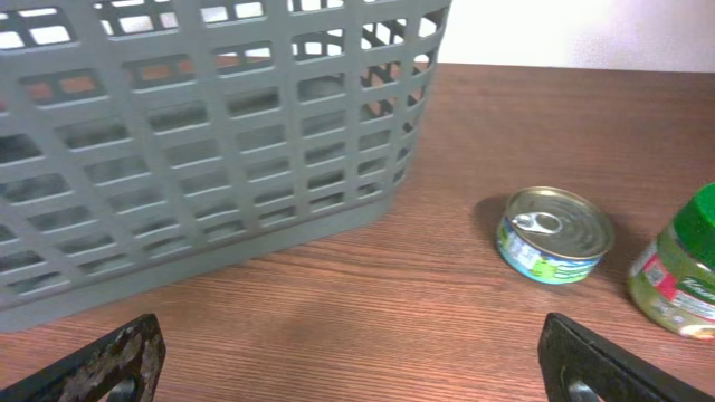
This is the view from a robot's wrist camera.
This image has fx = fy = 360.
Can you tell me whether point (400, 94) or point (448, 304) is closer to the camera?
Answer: Looks like point (400, 94).
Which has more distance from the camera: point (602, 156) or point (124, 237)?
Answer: Point (602, 156) is further away.
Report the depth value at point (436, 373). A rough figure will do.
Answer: Roughly 224 millimeters from the viewpoint.
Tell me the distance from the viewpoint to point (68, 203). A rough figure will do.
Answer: The camera is 186 millimeters from point (68, 203).
